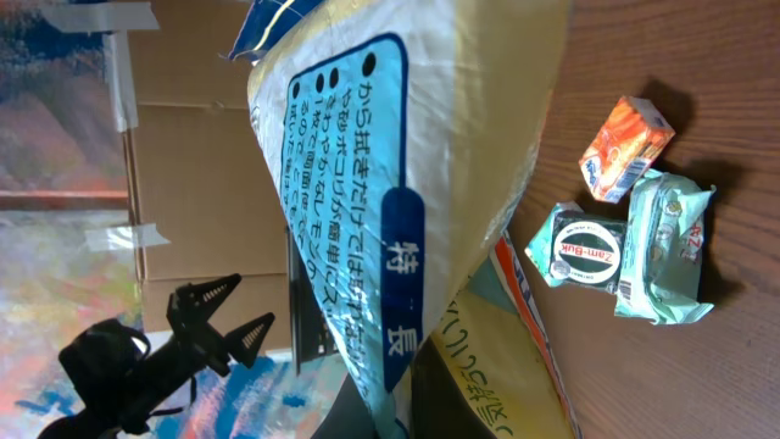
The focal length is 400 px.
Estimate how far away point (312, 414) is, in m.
1.088
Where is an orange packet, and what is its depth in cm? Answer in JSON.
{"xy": [635, 134], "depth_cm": 29.5}
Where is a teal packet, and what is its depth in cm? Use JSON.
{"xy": [664, 238], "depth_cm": 27.8}
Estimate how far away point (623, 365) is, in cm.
35.4
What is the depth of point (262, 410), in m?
1.054
